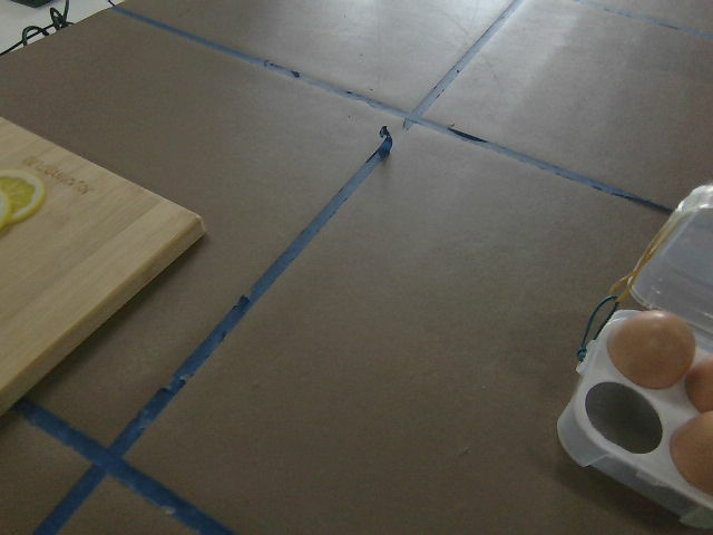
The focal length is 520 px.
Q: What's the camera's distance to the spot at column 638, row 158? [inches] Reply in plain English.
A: Looking through the camera, the spot at column 638, row 158 is about 19.0 inches away.
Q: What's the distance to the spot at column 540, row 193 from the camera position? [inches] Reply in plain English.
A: The z-distance from the camera to the spot at column 540, row 193 is 17.4 inches.
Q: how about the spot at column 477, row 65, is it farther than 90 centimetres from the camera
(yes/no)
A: No
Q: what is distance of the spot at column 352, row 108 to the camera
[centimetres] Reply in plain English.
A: The range from the camera to the spot at column 352, row 108 is 50.6 centimetres.
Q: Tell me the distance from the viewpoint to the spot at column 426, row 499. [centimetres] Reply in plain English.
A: The spot at column 426, row 499 lies at roughly 27.5 centimetres from the camera.
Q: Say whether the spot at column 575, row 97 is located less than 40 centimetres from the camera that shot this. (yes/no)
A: No
